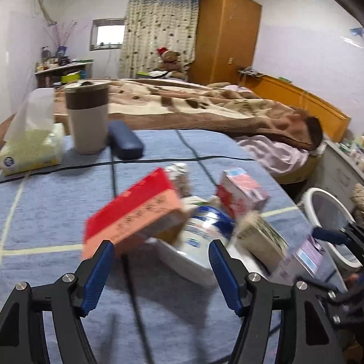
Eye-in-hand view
distance camera to the blue cloth table at [23, 219] = 15.8 cm.
dist the point at [14, 206] to the dark blue case at [125, 139] = 23.3 cm.
the dark blue case at [125, 139]-the point at [96, 224] closer to camera = The point at [96, 224].
the point at [14, 206] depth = 16.7 cm.
the point at [263, 245] vs the tissue pack at [31, 151] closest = The point at [263, 245].
range to the point at [125, 97] = 82.8 cm.
